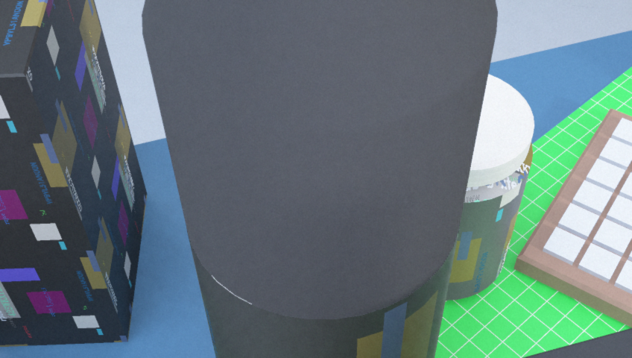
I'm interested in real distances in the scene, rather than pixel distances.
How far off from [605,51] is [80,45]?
0.353 meters

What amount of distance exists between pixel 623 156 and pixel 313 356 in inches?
10.91

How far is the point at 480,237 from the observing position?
37.3cm

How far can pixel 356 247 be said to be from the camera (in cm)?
20.9

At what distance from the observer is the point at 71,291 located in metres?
0.370

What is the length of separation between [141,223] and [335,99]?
0.297 metres

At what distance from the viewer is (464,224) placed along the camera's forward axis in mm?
363

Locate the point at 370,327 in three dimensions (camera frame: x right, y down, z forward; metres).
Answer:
(0.016, 0.044, 0.242)

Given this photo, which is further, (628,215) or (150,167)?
(150,167)

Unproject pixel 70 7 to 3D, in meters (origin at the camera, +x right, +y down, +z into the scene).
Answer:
(-0.098, -0.069, 0.327)

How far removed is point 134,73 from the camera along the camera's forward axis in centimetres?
167.2

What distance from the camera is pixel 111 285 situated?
376 mm

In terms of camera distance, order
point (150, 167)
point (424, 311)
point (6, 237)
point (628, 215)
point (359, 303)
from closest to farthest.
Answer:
point (359, 303) < point (424, 311) < point (6, 237) < point (628, 215) < point (150, 167)

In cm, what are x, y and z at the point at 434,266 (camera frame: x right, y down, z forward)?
(3.5, 2.6, 23.9)

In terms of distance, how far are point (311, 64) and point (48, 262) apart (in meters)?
0.223

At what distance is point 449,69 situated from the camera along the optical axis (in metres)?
0.180

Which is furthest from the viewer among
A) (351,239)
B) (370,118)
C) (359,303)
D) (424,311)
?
(424,311)

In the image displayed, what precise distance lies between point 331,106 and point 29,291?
0.245 m

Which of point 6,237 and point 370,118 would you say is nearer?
point 370,118

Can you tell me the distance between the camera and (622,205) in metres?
0.434

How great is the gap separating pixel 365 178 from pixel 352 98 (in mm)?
24

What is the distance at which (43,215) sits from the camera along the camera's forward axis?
12.90 inches

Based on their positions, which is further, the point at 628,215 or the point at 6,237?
the point at 628,215
